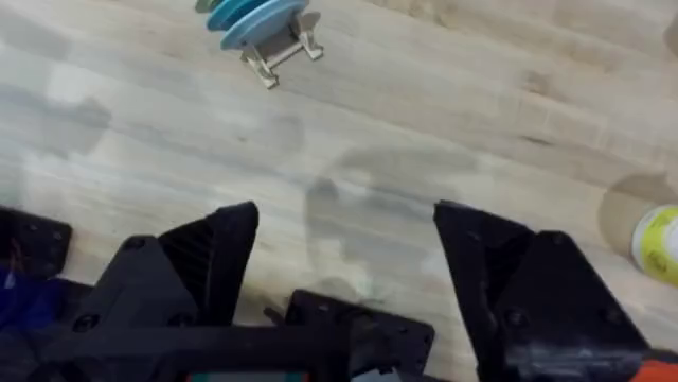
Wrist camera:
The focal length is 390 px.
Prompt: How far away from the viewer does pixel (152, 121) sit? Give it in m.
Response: about 0.494 m

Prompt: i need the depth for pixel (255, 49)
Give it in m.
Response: about 0.477 m

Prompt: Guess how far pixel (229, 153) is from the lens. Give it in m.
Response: about 0.501 m

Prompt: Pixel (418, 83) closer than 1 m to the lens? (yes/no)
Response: yes

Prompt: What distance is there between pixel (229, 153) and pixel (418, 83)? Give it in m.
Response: about 0.262 m

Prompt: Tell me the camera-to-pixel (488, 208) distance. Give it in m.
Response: about 0.520 m

